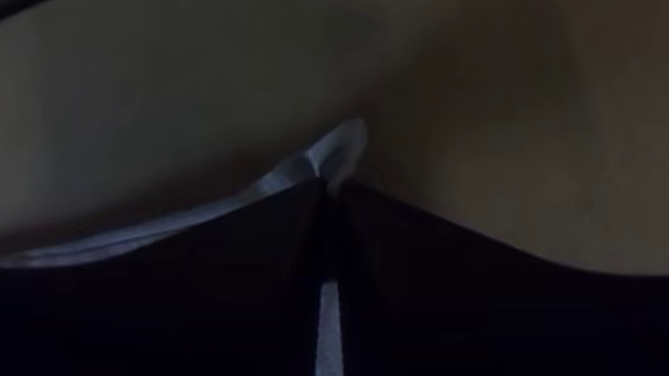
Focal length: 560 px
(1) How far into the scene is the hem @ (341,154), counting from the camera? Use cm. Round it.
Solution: ~13 cm
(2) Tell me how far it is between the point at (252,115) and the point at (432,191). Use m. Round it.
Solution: ~0.05 m
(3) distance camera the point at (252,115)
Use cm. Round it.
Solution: ~13 cm
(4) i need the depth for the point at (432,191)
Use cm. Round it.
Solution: ~13 cm
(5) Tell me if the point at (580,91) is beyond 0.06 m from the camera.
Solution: yep
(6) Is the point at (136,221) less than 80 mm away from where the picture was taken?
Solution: nope
